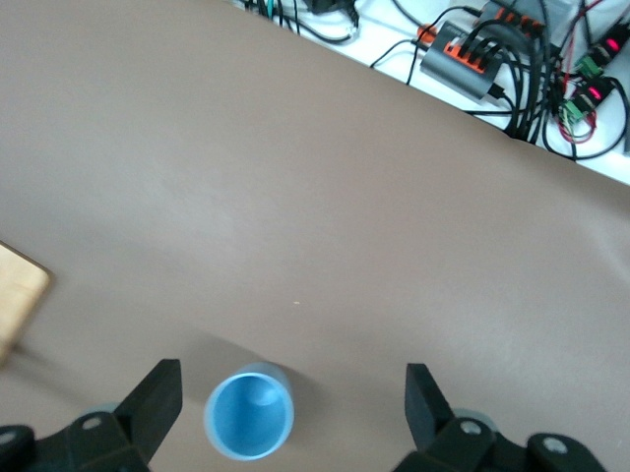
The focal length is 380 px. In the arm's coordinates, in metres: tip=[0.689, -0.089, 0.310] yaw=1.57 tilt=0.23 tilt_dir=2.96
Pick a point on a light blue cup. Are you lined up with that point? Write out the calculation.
Light blue cup: pixel (248, 415)
Spot straight below the gripper: (301, 324)
Gap right in the picture ≈ -0.062 m
Gap up in the picture ≈ -0.099 m
Picture right, in the arm's axes = (cos(yaw), sin(yaw)) = (cos(1.57), sin(1.57)) = (0.001, 1.000)
Picture up, in the arm's axes = (-sin(yaw), cos(yaw)) = (-1.000, 0.001)
Move = gap right · picture right + gap up · picture up = -0.062 · (0.001, 1.000) + (-0.099) · (-1.000, 0.001) = (0.099, -0.062) m
New position = tip + move = (0.689, -0.089) + (0.099, -0.062) = (0.788, -0.151) m
Distance to move = √(0.099² + (-0.062)²) = 0.117 m
Lined up (within 0.02 m)? 0.117 ≥ 0.02, so no
